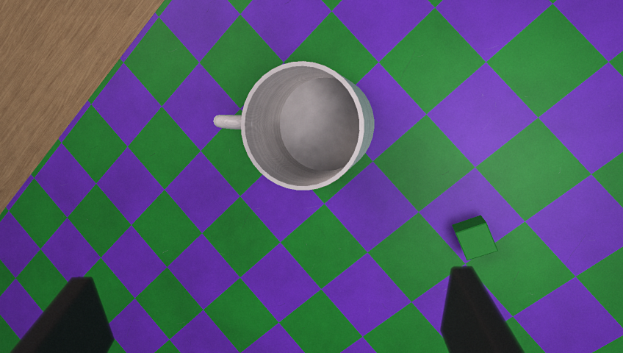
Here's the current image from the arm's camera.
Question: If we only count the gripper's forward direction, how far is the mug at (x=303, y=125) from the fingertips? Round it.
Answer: 25 centimetres

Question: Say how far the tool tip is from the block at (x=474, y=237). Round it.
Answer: 24 centimetres

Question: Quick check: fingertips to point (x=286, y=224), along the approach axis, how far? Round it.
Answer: 23 centimetres

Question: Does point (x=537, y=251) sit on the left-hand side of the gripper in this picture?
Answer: No

